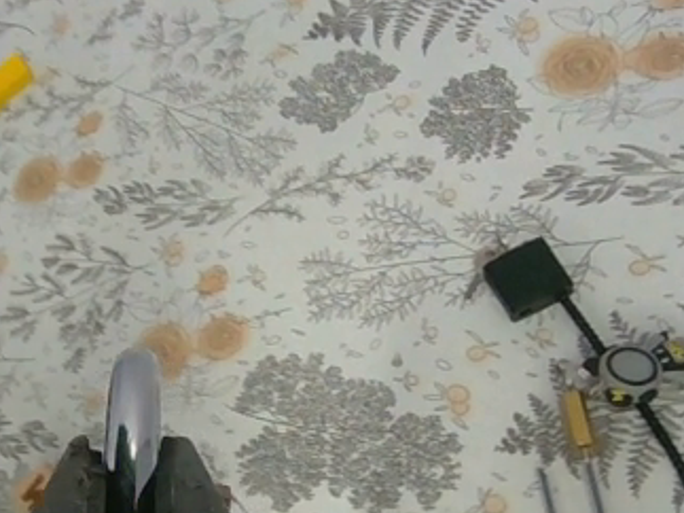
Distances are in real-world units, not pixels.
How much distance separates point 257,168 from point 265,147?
0.61 inches

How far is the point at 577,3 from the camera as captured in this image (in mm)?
580

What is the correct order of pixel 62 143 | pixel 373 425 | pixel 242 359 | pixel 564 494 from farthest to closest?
1. pixel 62 143
2. pixel 242 359
3. pixel 373 425
4. pixel 564 494

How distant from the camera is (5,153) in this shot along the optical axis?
2.180 ft

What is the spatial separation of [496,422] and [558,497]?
0.152ft

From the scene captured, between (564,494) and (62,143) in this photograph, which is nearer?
(564,494)

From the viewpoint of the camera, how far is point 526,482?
466mm

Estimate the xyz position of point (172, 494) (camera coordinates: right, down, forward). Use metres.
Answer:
(-0.021, 0.030, 0.111)

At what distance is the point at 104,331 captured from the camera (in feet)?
1.87

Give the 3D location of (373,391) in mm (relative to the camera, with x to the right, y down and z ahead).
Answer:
(15, 73, 507)

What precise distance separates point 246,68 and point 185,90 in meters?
0.04

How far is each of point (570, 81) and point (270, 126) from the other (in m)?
0.18

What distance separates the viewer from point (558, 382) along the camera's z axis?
48.5 centimetres

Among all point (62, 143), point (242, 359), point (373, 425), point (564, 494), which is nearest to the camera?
point (564, 494)

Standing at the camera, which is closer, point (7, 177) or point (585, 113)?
point (585, 113)

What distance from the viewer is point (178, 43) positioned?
25.97 inches

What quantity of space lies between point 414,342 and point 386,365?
0.02m

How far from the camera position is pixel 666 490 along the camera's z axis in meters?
0.45

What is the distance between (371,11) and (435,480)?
30.7 cm

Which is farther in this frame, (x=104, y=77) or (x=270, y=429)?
(x=104, y=77)

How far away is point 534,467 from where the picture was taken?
469mm

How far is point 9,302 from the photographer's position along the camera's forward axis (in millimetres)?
603

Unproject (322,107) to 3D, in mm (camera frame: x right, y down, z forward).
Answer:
(-15, -93, 599)
